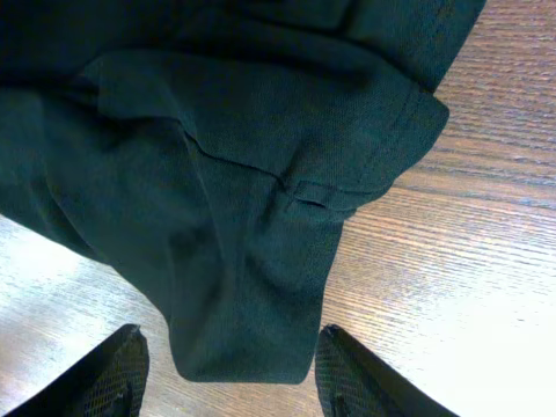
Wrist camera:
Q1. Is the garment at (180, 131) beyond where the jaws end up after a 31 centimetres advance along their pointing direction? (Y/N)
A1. N

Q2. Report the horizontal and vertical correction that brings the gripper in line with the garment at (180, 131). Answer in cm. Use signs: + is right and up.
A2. [-2.8, 2.2]

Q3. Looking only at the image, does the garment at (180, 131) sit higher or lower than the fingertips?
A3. higher

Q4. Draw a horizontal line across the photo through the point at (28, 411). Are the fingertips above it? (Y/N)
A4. Y

